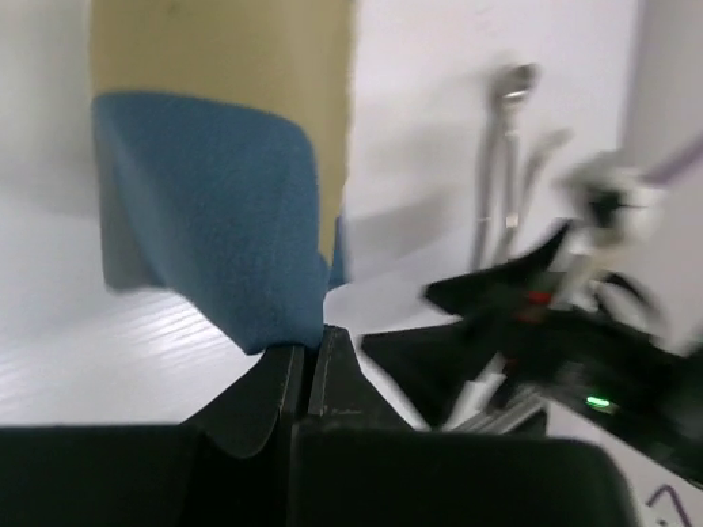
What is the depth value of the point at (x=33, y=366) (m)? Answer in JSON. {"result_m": 0.273}
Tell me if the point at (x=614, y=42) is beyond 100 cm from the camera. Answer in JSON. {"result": false}
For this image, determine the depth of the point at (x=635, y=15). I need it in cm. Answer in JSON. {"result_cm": 62.5}
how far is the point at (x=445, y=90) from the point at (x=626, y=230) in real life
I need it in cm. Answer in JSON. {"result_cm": 20.9}
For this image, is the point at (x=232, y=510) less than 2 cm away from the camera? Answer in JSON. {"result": false}
